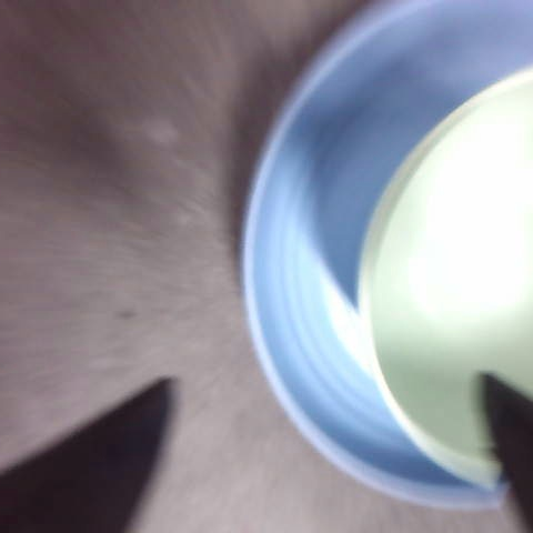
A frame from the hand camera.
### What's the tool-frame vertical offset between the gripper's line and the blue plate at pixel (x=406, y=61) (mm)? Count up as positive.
76

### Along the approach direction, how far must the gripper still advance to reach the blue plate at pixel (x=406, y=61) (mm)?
82

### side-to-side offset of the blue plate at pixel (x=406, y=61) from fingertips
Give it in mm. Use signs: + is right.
26

